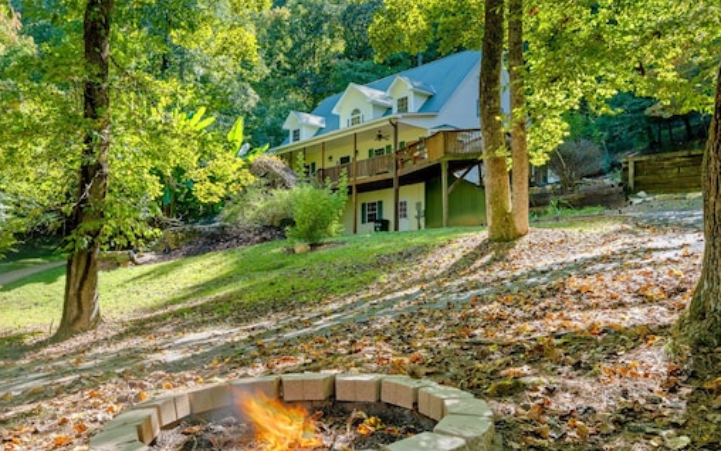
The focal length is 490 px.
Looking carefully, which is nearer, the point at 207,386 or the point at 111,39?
the point at 207,386

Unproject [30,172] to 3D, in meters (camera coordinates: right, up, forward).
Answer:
(-4.78, 0.77, 6.71)

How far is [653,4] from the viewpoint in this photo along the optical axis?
6.24 m

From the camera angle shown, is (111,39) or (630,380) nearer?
(630,380)

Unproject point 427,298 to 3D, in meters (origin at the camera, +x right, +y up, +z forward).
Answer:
(0.82, -0.90, 6.14)

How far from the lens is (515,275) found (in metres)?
6.50

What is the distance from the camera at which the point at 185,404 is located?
2.59 metres

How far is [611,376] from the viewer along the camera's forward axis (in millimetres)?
3031

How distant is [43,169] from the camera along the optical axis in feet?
23.6

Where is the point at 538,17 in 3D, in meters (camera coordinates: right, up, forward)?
(2.87, 3.38, 8.13)

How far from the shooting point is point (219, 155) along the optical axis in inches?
296

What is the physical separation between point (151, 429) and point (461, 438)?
1.46 meters

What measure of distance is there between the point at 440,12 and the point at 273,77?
26337 millimetres

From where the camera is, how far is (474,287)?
6315mm

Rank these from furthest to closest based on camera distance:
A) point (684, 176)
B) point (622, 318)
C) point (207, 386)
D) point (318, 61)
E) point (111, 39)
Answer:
point (318, 61), point (684, 176), point (111, 39), point (622, 318), point (207, 386)

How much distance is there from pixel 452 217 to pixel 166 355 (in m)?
15.0

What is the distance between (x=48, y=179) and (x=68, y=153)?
118 cm

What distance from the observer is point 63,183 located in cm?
710

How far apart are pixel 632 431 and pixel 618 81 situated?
4.54 m

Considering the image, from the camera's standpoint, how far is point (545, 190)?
61.3ft

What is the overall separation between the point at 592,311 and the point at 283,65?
106 ft

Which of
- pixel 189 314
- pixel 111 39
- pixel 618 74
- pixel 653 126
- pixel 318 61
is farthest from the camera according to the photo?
pixel 318 61

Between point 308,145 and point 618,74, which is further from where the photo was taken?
point 308,145
